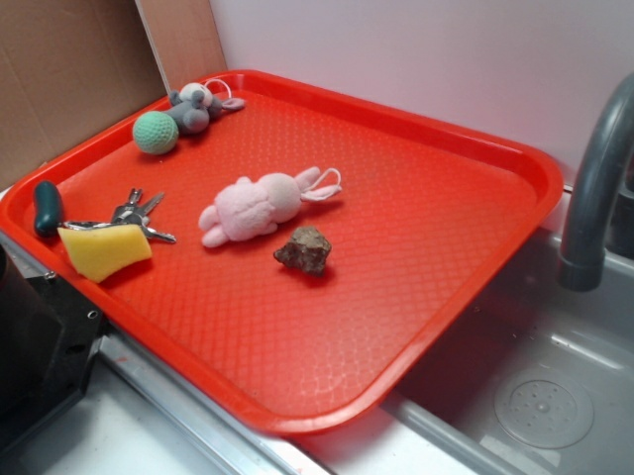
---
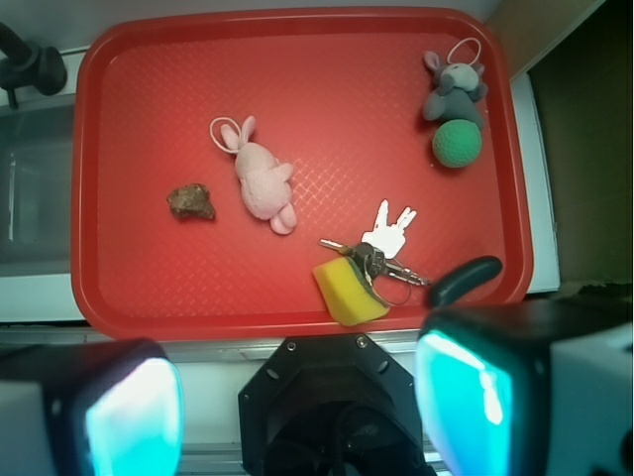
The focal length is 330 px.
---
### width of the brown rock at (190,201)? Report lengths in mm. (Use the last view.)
36 millimeters

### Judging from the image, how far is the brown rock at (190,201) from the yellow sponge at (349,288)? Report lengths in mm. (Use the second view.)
158 millimeters

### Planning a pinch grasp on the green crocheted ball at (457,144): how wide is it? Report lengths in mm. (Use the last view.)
42 millimeters

